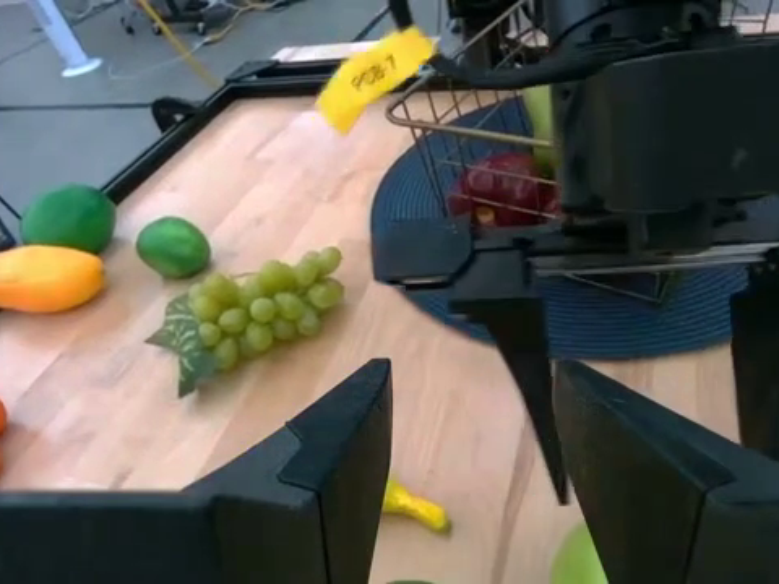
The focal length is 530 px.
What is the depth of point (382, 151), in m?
0.563
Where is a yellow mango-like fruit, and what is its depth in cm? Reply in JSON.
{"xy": [34, 278], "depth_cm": 43.5}
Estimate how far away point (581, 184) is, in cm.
16.0
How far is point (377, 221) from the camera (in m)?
0.470
